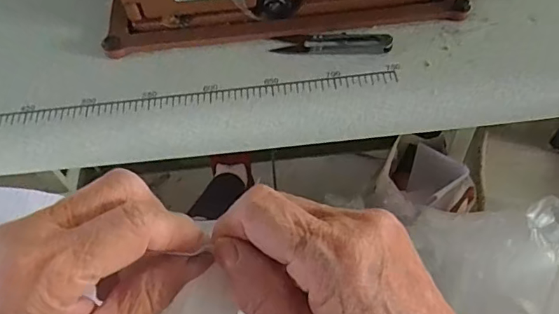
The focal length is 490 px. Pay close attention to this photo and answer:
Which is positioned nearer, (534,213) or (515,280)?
(515,280)

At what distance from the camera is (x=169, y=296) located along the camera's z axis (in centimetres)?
20.5

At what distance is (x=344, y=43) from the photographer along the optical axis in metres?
0.423

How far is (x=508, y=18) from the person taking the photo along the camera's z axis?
1.404 ft

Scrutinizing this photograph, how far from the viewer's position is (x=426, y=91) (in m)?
0.397

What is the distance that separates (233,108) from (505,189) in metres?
0.937

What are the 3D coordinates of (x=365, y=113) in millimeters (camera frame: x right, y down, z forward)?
(69, -35, 397)

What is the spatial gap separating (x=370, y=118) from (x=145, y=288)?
0.832 feet

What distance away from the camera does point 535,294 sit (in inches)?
26.13

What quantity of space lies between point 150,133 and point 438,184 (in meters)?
0.675

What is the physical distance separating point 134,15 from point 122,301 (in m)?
0.306

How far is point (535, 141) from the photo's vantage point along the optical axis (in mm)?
1196

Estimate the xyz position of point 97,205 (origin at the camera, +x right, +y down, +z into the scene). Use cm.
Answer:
(-7.0, 1.9, 19.1)

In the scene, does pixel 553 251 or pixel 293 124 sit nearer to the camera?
pixel 293 124

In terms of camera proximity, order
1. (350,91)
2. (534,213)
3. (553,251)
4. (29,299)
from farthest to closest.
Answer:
(534,213) > (553,251) > (350,91) > (29,299)

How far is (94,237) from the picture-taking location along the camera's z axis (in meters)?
0.175

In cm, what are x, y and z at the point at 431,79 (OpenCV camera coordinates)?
(12.4, -6.3, 40.1)

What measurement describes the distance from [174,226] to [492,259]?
2.108 feet

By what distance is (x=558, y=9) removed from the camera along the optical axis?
1.422 ft

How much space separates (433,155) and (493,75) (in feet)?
1.848

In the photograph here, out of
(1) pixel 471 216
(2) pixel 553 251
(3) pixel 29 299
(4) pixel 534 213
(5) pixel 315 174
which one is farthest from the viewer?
(5) pixel 315 174

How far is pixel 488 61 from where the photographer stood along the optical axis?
0.406m

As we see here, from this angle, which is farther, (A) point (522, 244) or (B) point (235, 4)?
(A) point (522, 244)
